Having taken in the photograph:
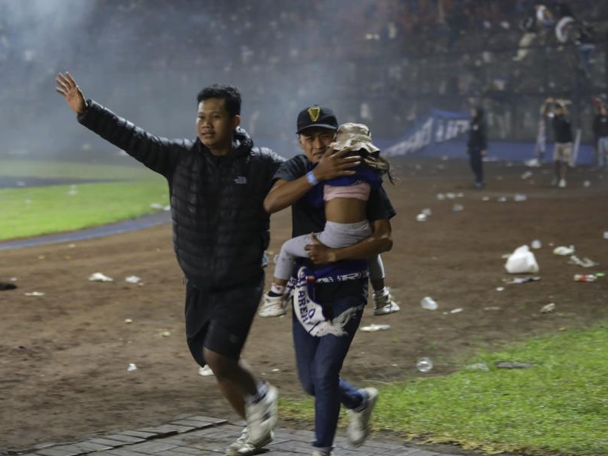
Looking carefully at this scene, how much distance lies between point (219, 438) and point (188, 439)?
0.16m

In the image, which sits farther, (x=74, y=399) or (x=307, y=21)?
(x=307, y=21)

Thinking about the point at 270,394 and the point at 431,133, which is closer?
the point at 270,394

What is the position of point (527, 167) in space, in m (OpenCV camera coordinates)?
(6.34, -1.72, 30.00)

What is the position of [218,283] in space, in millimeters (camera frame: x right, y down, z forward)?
(-402, 262, 4969)

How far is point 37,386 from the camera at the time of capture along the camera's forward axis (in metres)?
6.86

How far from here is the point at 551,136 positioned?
104 ft

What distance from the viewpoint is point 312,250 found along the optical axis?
462 cm

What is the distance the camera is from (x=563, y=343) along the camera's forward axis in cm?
795

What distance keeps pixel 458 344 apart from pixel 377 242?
3.61 m

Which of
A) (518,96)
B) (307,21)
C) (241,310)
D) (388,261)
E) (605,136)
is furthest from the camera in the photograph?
(307,21)

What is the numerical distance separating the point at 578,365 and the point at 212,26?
38.9 metres

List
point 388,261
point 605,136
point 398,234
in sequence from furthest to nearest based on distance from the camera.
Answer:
point 605,136 > point 398,234 > point 388,261

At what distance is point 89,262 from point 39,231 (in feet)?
13.4

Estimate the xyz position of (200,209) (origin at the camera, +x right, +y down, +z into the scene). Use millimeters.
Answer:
(-494, -90, 4987)

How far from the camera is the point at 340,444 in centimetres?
534

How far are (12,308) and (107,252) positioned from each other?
13.5 feet

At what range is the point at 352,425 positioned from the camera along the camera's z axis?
16.5 feet

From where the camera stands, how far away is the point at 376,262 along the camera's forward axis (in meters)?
4.96

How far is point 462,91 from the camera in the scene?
114 feet

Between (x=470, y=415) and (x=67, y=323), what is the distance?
4.34 m

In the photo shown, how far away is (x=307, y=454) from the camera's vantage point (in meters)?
5.14

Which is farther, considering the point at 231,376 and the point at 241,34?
the point at 241,34
